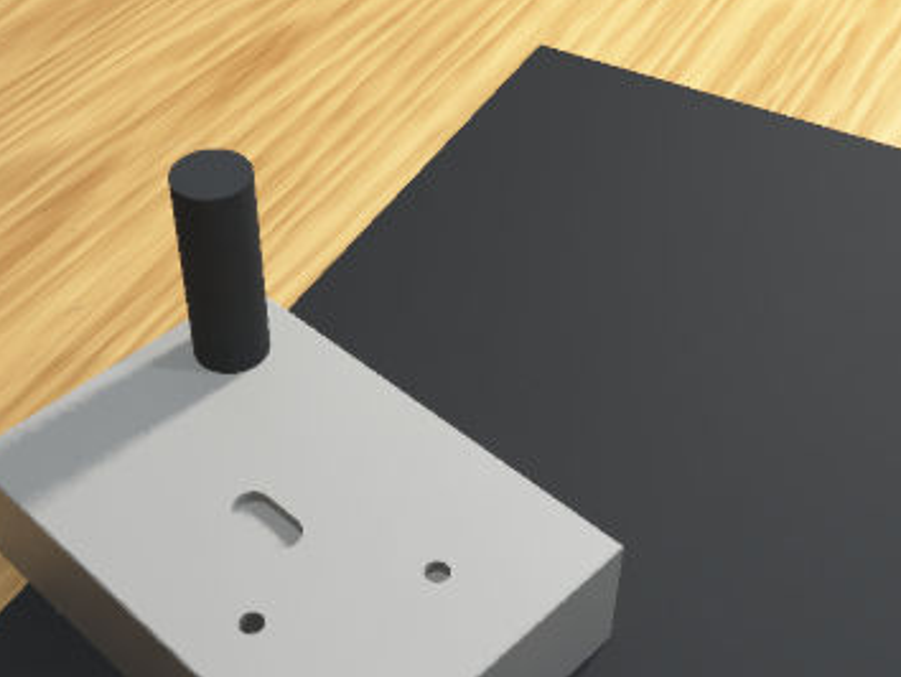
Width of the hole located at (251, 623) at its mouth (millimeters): 5
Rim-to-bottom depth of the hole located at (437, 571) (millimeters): 3
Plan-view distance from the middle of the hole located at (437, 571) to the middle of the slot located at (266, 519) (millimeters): 38
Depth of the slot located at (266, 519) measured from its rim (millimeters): 3
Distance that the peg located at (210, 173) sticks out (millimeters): 50
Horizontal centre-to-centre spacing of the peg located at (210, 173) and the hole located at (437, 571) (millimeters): 81
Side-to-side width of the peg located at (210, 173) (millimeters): 18
